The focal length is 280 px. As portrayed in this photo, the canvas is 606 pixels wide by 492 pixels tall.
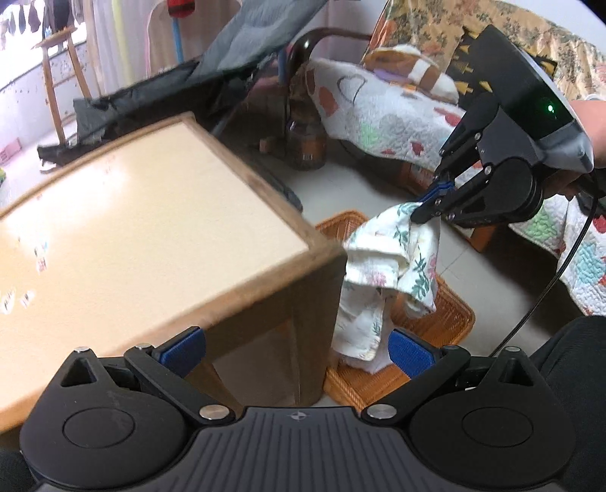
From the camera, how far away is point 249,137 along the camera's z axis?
1.102 metres

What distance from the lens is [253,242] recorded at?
216 millimetres

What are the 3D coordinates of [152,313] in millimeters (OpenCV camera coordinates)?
(-102, 36, 175)

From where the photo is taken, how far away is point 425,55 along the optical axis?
0.846 meters

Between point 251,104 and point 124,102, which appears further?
point 251,104

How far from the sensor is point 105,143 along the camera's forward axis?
43.6cm

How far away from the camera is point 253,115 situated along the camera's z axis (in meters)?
1.060

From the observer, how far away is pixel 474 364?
0.083 meters

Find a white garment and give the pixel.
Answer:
(386,265)

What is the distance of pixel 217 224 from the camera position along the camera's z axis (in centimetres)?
23.1

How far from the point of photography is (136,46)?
74.9cm

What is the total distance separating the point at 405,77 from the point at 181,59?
2.021 m

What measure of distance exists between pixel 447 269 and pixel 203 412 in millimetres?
811

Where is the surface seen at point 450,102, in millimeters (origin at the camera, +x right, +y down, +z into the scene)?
(490, -516, 718)

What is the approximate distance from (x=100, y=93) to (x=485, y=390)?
2038 millimetres

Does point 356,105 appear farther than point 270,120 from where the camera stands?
No

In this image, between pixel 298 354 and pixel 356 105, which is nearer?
pixel 298 354

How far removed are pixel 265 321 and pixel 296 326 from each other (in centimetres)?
4.3
